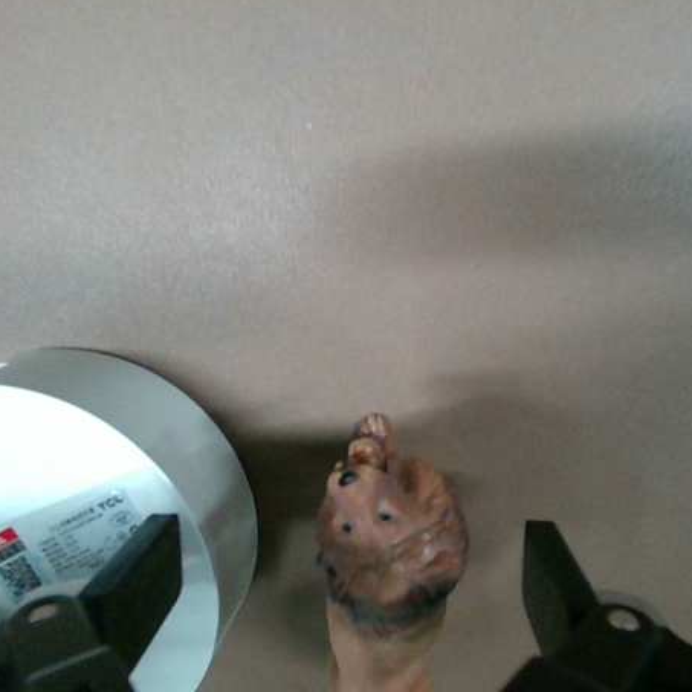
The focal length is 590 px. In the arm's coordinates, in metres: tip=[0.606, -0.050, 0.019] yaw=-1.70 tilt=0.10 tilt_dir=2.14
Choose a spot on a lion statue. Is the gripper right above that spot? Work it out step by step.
Lion statue: pixel (390, 546)
Spot straight below the gripper: (352, 555)
Error right in the picture: about 0.015 m
Error up in the picture: about 0.026 m
Picture right, in the arm's axes = (cos(yaw), sin(yaw)) = (cos(-1.70), sin(-1.70)) = (-0.129, -0.992)
Picture up, in the arm's axes = (-sin(yaw), cos(yaw)) = (0.992, -0.129)
Move = error right * picture right + error up * picture up = 0.015 * (-0.129, -0.992) + 0.026 * (0.992, -0.129) = (0.024, -0.018) m
Goal = tip + move = (0.606, -0.050) + (0.024, -0.018) = (0.630, -0.068) m
Length of the move = sqrt(0.024^2 + (-0.018)^2) = 0.030 m
Lined up (within 0.02 m)? 0.030 >= 0.02, so no
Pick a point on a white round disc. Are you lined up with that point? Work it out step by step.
White round disc: pixel (127, 463)
Spot straight below the gripper: (352, 555)
Error right in the picture: about -0.056 m
Error up in the picture: about 0.030 m
Picture right, in the arm's axes = (cos(yaw), sin(yaw)) = (cos(-1.70), sin(-1.70)) = (-0.129, -0.992)
Picture up, in the arm's axes = (-sin(yaw), cos(yaw)) = (0.992, -0.129)
Move = error right * picture right + error up * picture up = -0.056 * (-0.129, -0.992) + 0.030 * (0.992, -0.129) = (0.037, 0.052) m
Goal = tip + move = (0.606, -0.050) + (0.037, 0.052) = (0.643, 0.002) m
Length of the move = sqrt(0.037^2 + 0.052^2) = 0.064 m
Lined up (within 0.02 m)? 0.064 >= 0.02, so no
